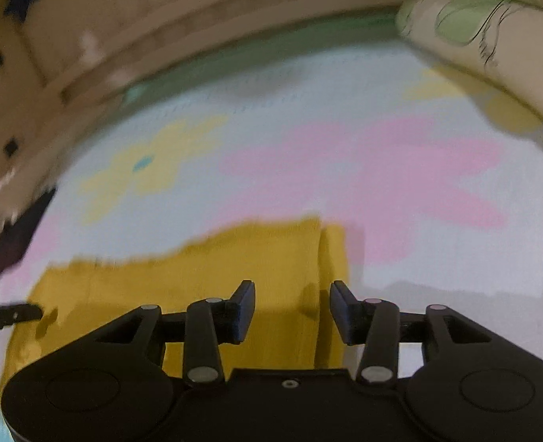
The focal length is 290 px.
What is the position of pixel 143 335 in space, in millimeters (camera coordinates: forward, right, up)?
(73, -37, -32)

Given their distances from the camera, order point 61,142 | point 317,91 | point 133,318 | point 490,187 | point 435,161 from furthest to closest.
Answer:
point 61,142 → point 317,91 → point 435,161 → point 490,187 → point 133,318

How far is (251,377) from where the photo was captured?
0.058 metres

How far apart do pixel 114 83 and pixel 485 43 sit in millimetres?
1121

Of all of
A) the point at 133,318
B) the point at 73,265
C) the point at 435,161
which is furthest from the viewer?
the point at 73,265

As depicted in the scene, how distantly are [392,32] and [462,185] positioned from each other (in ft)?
1.827

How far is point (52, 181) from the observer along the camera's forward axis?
655 millimetres

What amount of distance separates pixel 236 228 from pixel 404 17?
0.551 m

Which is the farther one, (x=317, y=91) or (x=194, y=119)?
(x=194, y=119)

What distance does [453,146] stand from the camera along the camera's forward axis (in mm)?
238

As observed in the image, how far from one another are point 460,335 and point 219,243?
0.179m

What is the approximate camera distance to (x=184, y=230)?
0.293 meters

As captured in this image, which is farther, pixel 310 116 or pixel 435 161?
pixel 310 116

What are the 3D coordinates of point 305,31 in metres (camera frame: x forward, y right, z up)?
(0.730, 0.089, 0.553)

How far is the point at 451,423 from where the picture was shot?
0.036 m

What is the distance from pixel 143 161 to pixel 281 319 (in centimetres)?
41.2

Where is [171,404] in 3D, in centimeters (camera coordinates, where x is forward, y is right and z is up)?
(4.7, -2.0, -3.5)

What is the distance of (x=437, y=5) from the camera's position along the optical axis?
32.3cm

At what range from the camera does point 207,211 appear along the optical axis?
0.302m

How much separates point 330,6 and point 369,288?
85.8 cm

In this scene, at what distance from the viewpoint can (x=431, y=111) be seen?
0.951ft

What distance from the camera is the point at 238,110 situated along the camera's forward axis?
0.470 m

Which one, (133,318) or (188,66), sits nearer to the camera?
(133,318)
